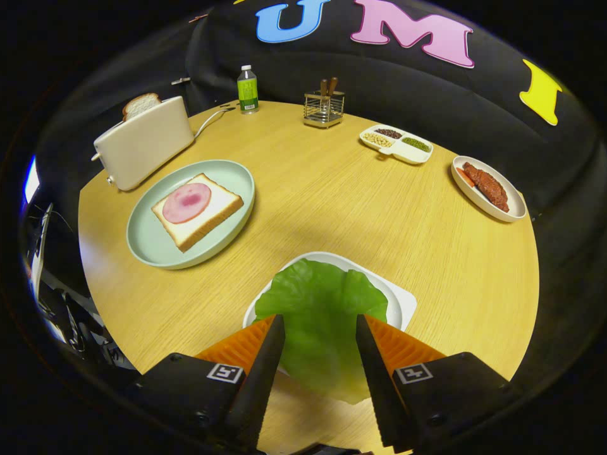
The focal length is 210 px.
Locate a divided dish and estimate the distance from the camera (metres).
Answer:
(399, 151), 0.362 metres

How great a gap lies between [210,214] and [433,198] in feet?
1.096

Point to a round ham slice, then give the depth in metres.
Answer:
(186, 202), 0.250 metres

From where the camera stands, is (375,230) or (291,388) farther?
(375,230)

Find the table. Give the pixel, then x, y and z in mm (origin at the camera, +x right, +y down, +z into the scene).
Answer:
[327,202], at (33, -41, 289)

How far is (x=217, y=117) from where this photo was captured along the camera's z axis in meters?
0.566

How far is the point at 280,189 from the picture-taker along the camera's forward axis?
0.309 meters

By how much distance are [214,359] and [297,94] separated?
32.28 inches

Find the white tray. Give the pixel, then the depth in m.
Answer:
(406, 303), 0.177 m

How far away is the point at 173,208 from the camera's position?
24.4 cm

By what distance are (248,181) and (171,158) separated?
0.949ft

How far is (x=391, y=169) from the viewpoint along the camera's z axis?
345 mm

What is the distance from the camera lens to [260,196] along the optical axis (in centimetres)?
30.1

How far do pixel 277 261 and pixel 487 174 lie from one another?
1.566 feet

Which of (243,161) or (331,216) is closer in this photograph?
(331,216)

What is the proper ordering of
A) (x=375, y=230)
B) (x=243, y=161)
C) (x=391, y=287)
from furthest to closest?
1. (x=243, y=161)
2. (x=375, y=230)
3. (x=391, y=287)

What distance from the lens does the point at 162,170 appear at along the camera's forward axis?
36.9cm

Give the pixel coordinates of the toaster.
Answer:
(143, 148)

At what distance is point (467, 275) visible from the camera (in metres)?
0.197

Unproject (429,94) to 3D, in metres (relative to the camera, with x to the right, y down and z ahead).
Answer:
(0.326, -0.432, 0.373)

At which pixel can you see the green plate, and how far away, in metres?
[150, 243], 0.230 metres

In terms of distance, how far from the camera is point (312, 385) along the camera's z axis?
0.120m

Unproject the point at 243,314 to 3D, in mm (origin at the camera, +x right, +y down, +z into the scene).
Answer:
(-64, 100, 189)
